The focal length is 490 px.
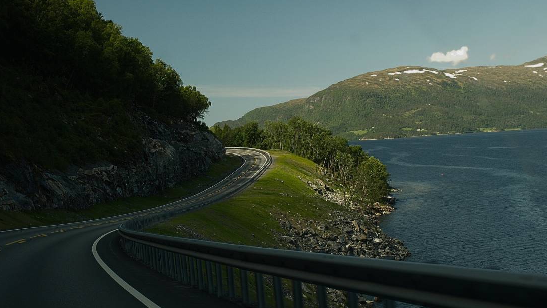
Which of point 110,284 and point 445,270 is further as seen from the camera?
point 110,284

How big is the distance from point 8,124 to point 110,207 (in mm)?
13441

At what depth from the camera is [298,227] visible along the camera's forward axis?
194ft

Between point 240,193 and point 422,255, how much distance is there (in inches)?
996

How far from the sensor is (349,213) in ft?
251

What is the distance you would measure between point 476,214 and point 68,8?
68.8 m

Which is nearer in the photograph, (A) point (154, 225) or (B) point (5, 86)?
(A) point (154, 225)

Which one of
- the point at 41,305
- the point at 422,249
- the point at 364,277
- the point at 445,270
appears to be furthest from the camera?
the point at 422,249

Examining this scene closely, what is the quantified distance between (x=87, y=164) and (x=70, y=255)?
41128 millimetres

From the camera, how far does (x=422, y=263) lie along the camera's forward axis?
409cm

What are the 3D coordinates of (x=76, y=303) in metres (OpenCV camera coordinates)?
(-3.70, 2.80, 9.25)

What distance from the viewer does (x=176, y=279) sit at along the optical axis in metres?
12.2

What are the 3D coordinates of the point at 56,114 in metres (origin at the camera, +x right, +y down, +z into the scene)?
(-27.39, -5.04, 61.93)

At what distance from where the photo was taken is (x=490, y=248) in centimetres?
5386

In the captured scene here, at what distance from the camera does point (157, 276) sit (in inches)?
507

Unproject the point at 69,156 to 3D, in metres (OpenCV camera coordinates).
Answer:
(-22.82, 0.26, 54.95)

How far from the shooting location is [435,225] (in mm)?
68312

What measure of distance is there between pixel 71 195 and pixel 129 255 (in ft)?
112

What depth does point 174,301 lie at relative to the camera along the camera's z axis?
29.9ft

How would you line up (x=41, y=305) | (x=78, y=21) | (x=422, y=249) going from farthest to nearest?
(x=78, y=21) → (x=422, y=249) → (x=41, y=305)

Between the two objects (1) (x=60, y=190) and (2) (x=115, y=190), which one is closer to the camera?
(1) (x=60, y=190)

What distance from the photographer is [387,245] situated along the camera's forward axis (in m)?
58.5

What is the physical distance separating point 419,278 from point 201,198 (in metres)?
63.6
